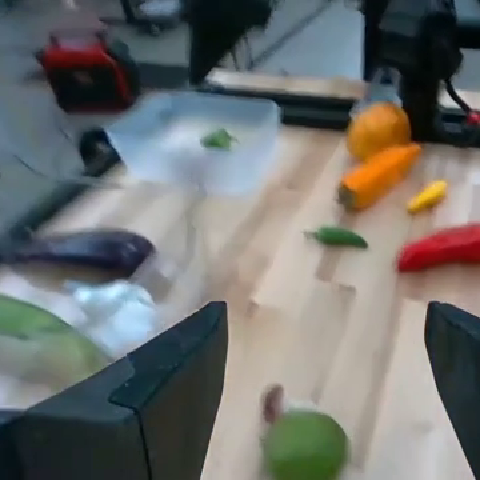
Prompt: which way should the green pepper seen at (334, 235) move sideways to be horizontally centered in the image? one word please.
Response: left

Prompt: What horizontal direction, left or right, takes the glossy purple eggplant to the green pepper in this picture?
Response: right

Prompt: To end up at the round green fruit seen at (307, 439), does the green pepper have to move farther from the camera or closer to it?
Response: closer

